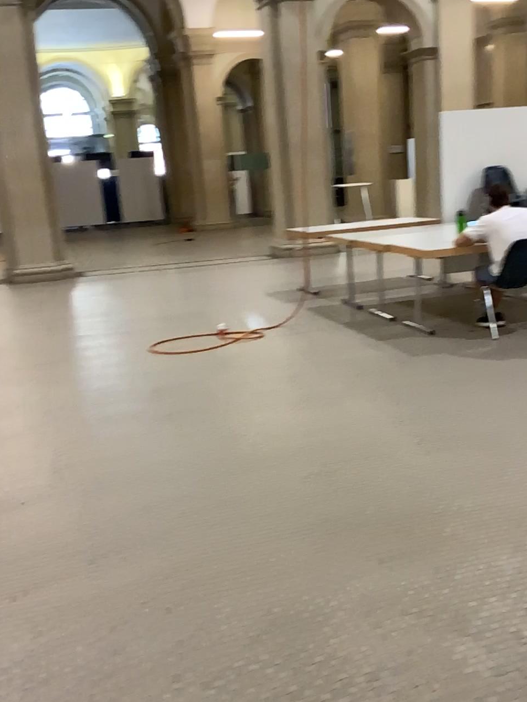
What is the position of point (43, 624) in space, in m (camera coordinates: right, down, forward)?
(-0.77, 0.96, 3.11)

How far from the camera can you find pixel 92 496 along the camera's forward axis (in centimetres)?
429

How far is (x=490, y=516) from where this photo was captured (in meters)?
3.66

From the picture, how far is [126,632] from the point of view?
300cm

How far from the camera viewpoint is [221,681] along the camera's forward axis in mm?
2643

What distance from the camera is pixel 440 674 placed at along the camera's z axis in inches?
101

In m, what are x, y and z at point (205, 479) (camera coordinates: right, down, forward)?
(-0.29, 0.64, 4.38)

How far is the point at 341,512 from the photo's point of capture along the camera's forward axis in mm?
3838

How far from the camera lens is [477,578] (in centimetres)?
314

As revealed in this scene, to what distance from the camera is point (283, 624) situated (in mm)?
2943

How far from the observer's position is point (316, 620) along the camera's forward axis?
2.95 meters
